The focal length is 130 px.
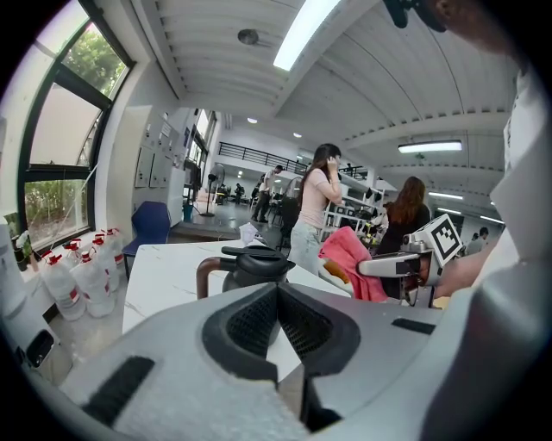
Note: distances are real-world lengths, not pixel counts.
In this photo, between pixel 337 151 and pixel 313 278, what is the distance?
1010 millimetres

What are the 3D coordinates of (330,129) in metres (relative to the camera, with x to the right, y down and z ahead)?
(1.260, -2.060, 2.525)

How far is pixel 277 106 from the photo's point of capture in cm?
194.4

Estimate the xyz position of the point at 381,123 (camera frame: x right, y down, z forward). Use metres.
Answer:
(1.985, -1.796, 1.707)

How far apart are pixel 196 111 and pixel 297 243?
162.64 inches

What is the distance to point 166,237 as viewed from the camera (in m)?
1.165

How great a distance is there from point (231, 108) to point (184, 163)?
1949 mm

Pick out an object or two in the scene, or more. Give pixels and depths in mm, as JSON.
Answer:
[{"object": "kettle", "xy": [251, 268], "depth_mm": 187}]

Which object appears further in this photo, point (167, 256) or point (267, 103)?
point (267, 103)

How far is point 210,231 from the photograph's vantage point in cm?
232.9

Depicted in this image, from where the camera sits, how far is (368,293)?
0.174 m

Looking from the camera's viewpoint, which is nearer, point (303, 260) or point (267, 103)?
point (303, 260)

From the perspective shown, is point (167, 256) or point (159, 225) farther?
point (159, 225)

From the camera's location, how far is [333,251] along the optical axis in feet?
0.731

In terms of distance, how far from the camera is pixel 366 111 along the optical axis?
1598mm

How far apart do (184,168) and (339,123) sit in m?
3.958

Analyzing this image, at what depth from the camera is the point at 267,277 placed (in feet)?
0.608

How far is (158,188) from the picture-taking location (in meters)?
1.388
